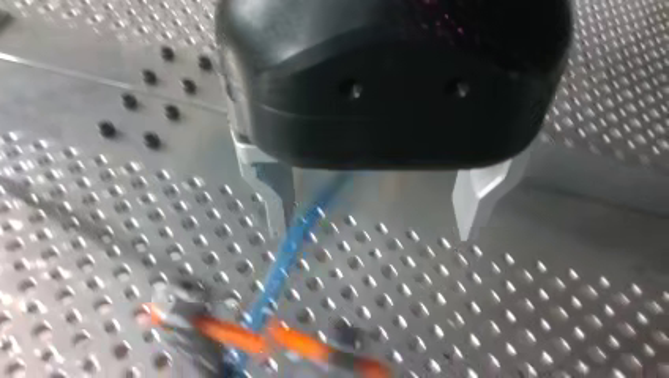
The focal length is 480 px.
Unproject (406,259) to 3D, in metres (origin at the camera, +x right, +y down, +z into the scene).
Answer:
(0.040, 0.035, 0.285)

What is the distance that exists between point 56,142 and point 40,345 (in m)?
0.137

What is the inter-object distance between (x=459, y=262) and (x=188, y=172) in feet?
0.583

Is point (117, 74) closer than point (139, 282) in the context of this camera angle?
No

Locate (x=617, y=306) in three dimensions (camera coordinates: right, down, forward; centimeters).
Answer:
(16.4, 6.3, 28.4)

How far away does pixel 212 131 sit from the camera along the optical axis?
32.9 centimetres

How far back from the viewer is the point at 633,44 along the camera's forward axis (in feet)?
1.576

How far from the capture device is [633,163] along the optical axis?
366 mm

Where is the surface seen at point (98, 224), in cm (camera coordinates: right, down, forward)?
(-13.5, 1.4, 27.2)

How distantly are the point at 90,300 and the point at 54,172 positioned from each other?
9.4cm

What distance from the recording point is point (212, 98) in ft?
1.149

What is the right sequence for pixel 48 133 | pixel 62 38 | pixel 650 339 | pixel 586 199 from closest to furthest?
1. pixel 650 339
2. pixel 48 133
3. pixel 586 199
4. pixel 62 38

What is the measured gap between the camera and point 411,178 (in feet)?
1.068

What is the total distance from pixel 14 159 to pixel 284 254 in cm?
17.6

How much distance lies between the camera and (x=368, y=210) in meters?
0.304

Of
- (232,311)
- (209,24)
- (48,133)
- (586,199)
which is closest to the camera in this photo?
(232,311)

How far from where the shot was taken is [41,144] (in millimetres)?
304

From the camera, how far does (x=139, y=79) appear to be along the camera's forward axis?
35.2 centimetres

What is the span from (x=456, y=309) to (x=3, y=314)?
23.2 centimetres

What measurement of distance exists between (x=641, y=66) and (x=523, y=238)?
0.893 feet

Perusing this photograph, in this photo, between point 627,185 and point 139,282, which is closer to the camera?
point 139,282

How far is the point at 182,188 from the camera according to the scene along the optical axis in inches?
11.63
